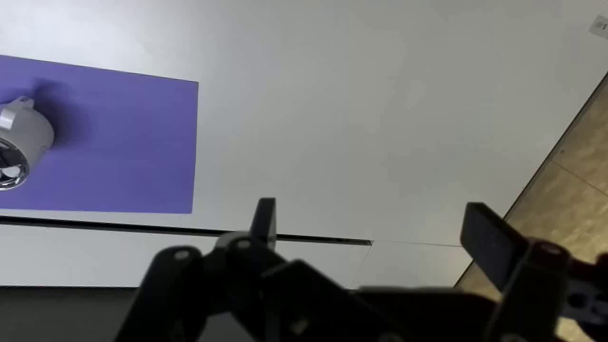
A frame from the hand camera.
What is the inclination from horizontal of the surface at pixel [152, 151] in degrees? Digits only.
0

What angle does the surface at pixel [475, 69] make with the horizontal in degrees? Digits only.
0

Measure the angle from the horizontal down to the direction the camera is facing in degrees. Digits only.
54

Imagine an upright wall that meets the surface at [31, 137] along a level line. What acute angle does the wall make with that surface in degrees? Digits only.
2

